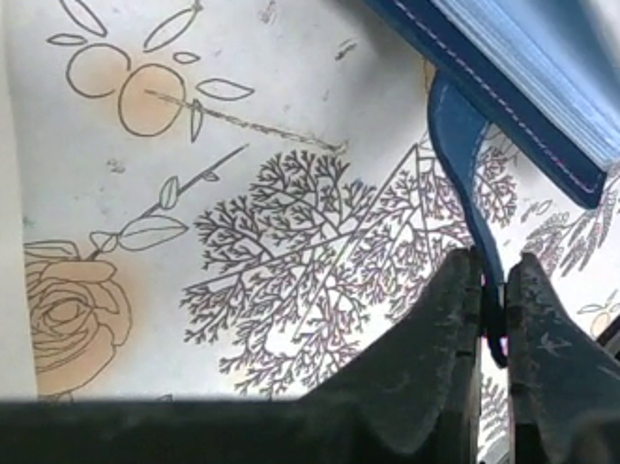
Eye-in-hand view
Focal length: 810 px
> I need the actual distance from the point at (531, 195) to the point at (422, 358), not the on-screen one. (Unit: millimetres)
121
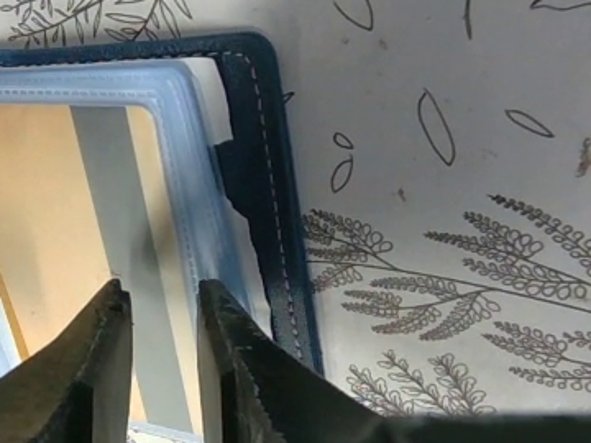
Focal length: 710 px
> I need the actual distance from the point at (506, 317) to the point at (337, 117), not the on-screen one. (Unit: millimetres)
46
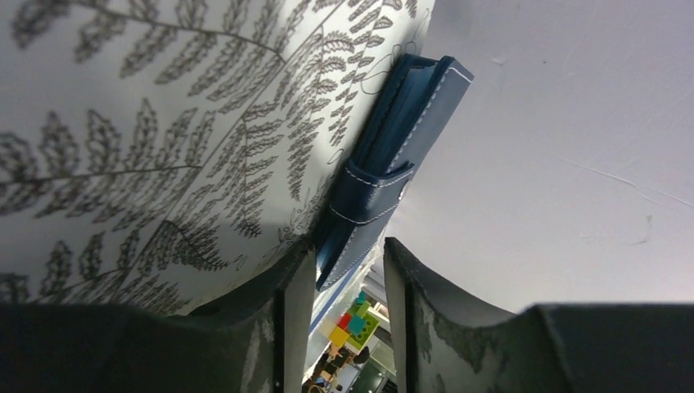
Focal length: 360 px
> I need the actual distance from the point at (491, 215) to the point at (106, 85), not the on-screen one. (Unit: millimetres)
248
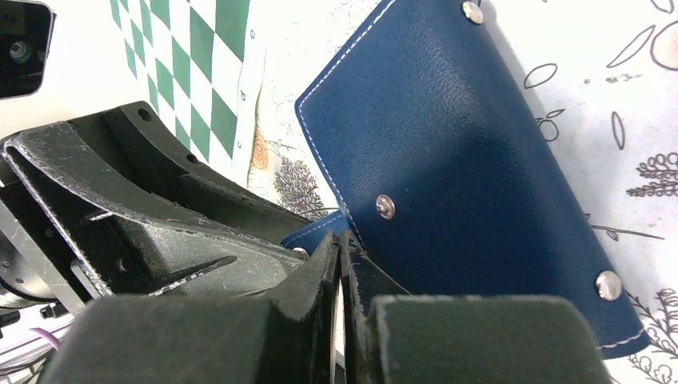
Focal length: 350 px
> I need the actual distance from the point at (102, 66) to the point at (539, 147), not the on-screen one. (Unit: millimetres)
647
